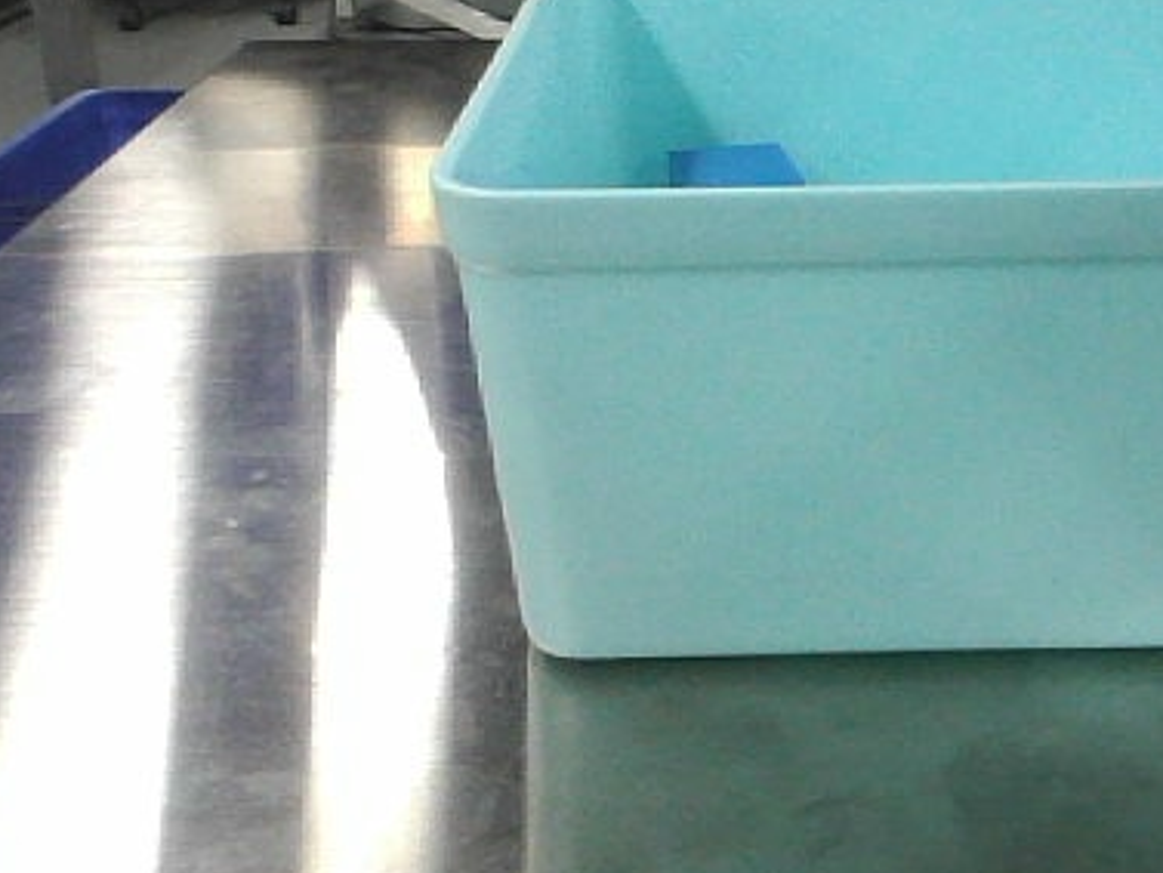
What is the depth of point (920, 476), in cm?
27.7
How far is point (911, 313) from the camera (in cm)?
26.1
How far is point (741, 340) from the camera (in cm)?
26.3
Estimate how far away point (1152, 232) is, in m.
0.253
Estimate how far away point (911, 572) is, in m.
0.285
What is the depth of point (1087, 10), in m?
0.474
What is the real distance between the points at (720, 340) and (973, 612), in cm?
7.5
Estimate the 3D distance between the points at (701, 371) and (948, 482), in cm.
5.1
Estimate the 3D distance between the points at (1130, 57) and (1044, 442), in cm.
23.6
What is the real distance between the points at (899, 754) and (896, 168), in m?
0.233
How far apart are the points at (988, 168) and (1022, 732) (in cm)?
23.1
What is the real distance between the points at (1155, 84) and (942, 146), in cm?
7.0
